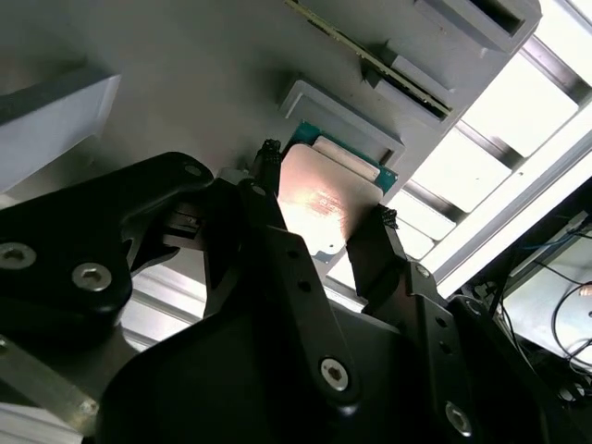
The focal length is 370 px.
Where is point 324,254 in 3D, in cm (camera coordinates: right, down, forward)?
(1.3, 1.5, 16.3)

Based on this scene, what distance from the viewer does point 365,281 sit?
0.13 meters

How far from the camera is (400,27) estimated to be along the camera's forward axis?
0.15 metres

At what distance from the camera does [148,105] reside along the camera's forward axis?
0.552 feet

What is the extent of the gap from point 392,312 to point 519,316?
1.38 metres

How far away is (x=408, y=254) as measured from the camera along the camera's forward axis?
22.1cm

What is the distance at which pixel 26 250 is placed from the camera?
0.06 meters

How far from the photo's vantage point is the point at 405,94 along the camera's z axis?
0.14 meters

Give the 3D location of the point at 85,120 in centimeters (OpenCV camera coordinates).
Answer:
(-9.0, -4.3, 15.7)

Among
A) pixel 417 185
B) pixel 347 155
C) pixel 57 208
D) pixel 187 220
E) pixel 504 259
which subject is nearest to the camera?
pixel 57 208

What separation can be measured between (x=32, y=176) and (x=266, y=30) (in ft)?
0.47

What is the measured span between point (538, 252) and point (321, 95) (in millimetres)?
1035

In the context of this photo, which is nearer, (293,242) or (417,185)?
(293,242)

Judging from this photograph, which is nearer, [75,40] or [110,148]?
[75,40]

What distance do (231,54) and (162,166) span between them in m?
0.08

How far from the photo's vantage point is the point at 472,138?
0.18 meters

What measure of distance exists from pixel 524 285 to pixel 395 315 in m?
1.28

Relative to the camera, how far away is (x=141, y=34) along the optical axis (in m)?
0.15

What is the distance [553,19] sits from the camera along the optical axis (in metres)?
0.15

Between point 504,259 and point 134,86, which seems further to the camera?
point 504,259

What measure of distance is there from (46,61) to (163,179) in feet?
0.37

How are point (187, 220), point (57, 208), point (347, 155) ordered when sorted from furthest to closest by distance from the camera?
point (347, 155)
point (187, 220)
point (57, 208)

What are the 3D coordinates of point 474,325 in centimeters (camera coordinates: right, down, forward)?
(5.0, 2.9, 10.1)
